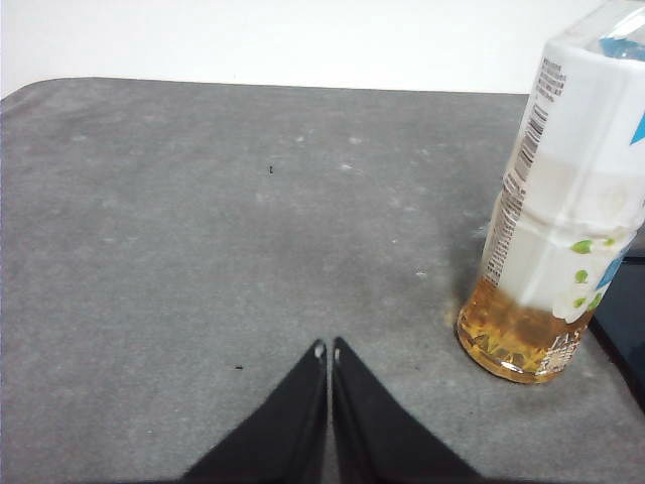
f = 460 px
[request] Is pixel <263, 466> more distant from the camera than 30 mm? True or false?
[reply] true
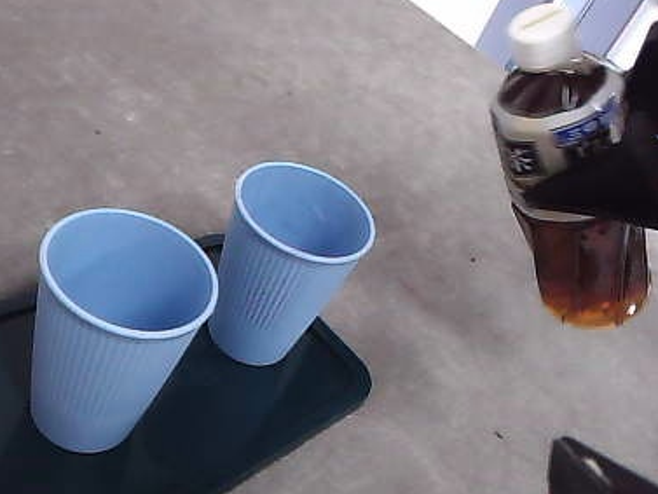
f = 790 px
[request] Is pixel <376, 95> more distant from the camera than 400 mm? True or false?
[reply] true
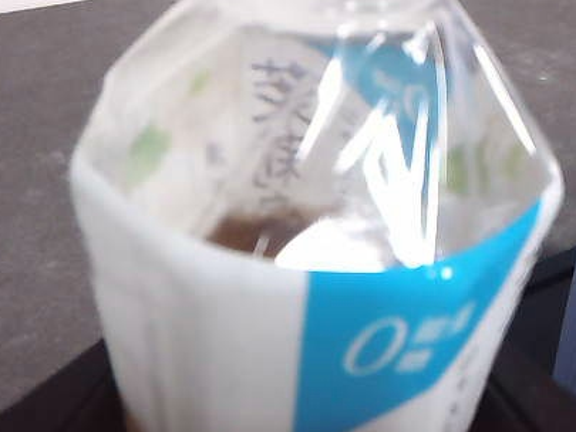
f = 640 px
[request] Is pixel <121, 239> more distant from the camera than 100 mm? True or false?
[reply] false
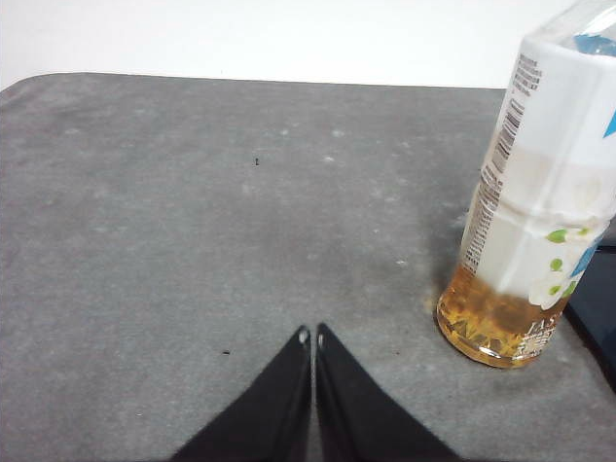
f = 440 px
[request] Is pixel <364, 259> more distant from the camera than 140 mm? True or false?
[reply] true
